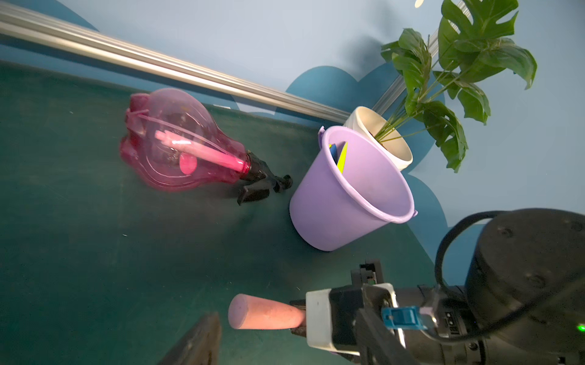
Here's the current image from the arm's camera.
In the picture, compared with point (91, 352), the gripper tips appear higher.
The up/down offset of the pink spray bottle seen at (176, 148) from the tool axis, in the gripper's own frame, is 20 mm up.
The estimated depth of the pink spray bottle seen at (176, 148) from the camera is 275 mm.
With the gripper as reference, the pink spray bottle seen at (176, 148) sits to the left.
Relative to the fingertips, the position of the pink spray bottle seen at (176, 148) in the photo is higher.
